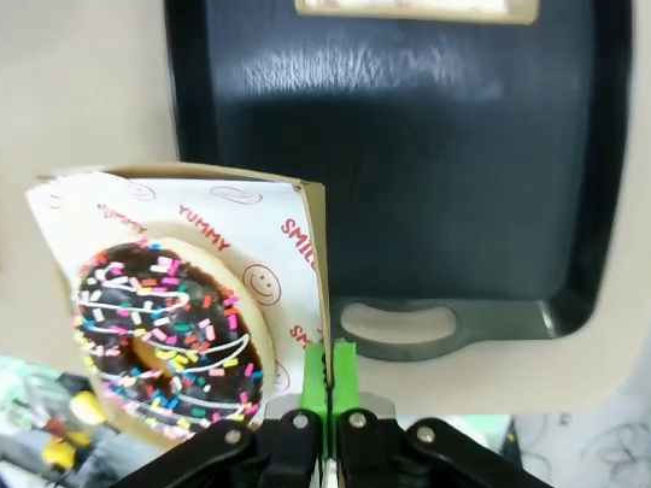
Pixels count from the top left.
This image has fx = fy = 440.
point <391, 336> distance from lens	0.309 m
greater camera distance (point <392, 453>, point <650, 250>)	Point <650, 250>
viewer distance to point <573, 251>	0.277 m
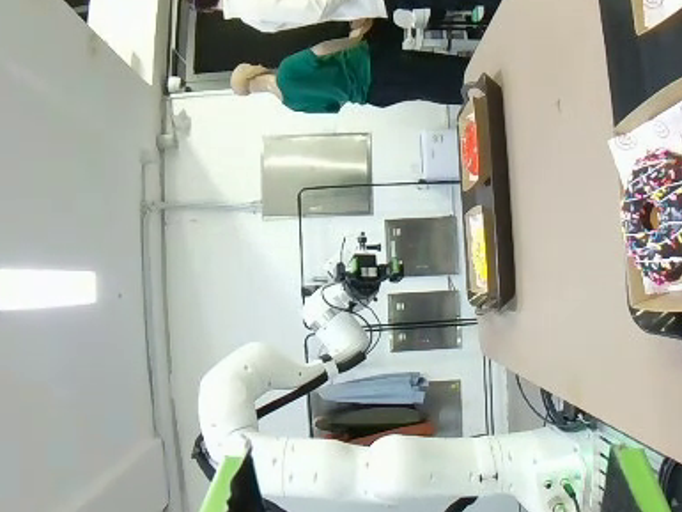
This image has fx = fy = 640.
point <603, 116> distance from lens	0.570 m
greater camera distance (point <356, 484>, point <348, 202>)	Point <348, 202>
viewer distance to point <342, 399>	4.216 m
